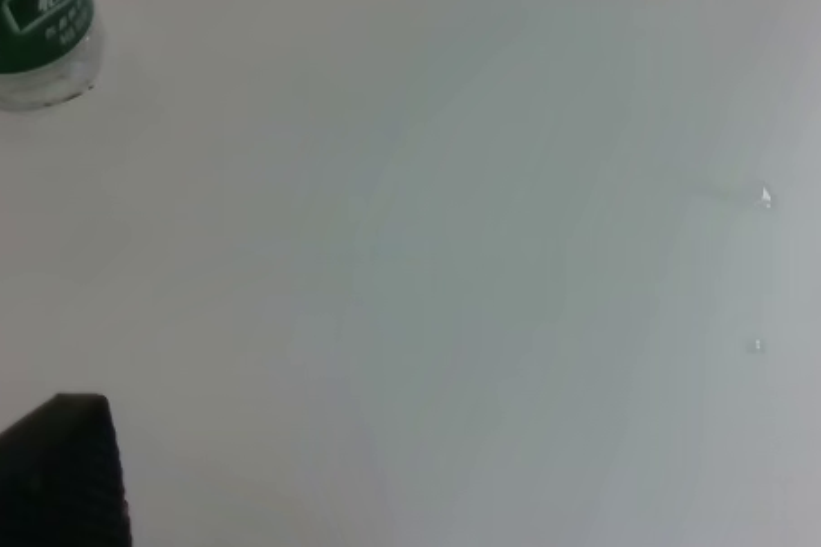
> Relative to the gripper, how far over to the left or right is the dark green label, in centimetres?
Left: 18.1 cm.
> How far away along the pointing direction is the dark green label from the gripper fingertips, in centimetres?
Roughly 29.2 cm.
